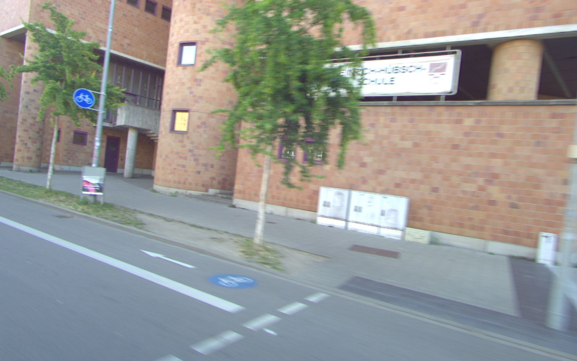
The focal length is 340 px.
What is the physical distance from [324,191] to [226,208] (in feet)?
15.2

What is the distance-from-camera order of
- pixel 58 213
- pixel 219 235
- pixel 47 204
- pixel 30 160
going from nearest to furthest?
pixel 219 235 → pixel 58 213 → pixel 47 204 → pixel 30 160

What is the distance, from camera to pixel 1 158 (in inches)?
928

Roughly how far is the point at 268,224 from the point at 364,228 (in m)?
3.38

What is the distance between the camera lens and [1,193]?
487 inches

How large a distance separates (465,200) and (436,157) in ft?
5.29

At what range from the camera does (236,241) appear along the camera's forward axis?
833 cm

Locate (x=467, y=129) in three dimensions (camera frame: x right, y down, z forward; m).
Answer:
(5.70, -1.58, 10.57)

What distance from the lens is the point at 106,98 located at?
1345 centimetres

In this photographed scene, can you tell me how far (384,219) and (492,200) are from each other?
3.28m

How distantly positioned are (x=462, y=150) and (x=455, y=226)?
238cm

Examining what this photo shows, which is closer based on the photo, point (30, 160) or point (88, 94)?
point (88, 94)

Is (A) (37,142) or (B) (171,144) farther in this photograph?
(A) (37,142)

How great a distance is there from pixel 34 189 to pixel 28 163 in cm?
870

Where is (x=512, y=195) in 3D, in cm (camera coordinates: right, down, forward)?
(673, 45, 983)

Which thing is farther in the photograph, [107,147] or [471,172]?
[107,147]

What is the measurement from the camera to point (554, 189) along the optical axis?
9347 mm

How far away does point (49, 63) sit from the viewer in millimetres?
13435

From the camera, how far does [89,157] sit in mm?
26165

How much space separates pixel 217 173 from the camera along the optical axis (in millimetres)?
17202

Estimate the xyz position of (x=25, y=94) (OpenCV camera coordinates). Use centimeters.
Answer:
(-1589, -501, 2093)

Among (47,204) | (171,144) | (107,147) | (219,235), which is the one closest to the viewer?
(219,235)

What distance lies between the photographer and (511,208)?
32.2 feet
